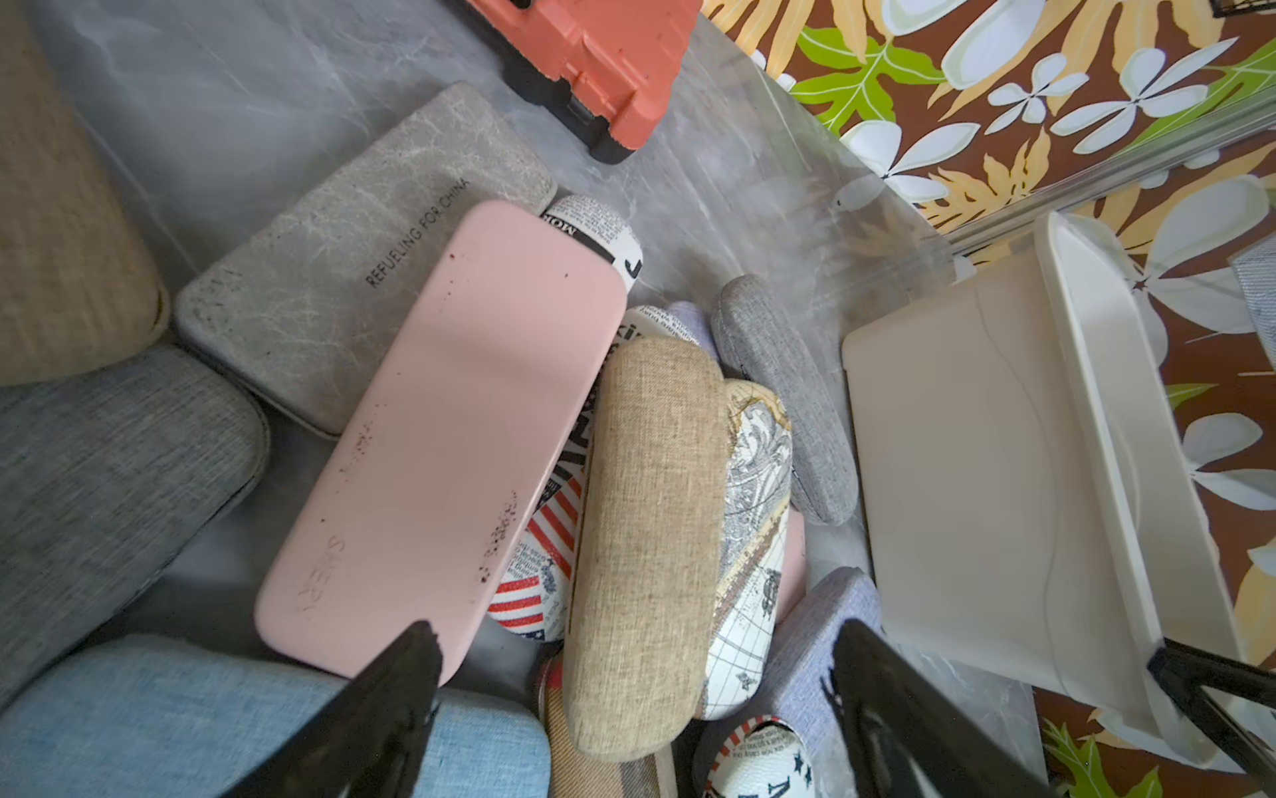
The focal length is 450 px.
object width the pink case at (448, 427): 2.7 inches
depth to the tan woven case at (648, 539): 6.8 inches
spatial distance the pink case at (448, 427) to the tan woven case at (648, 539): 3.3 inches
